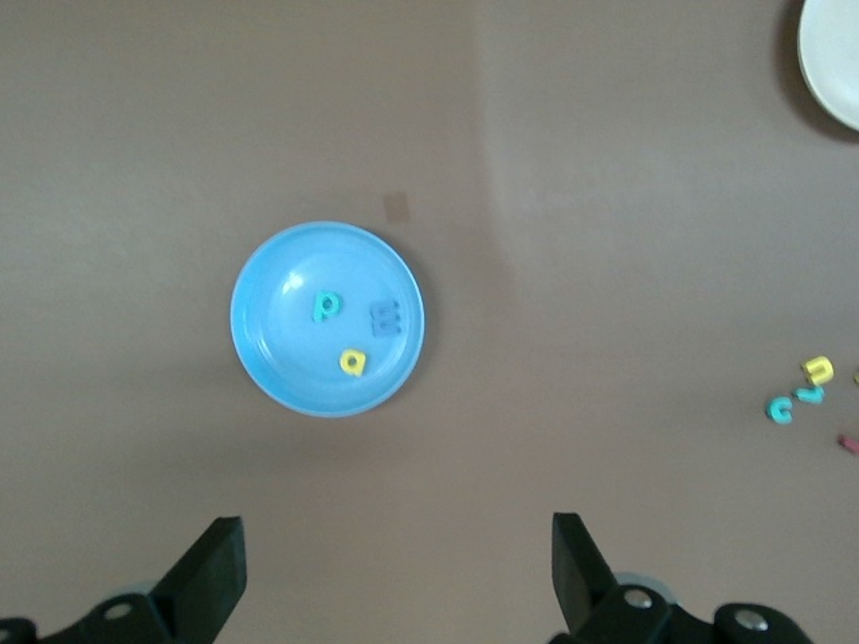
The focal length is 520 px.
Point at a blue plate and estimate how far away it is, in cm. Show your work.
Position in the image: (277, 354)
Edges: (230, 319), (424, 319)
Size in pixels = 424 − 230 = 194 px
True size ≈ 19.9 cm
Distance from the camera = focal length × true size / size in pixels = 520 × 19.9 / 194 = 53.3 cm
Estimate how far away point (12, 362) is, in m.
0.569
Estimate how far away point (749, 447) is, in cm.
55.8
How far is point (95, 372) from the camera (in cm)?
56.8
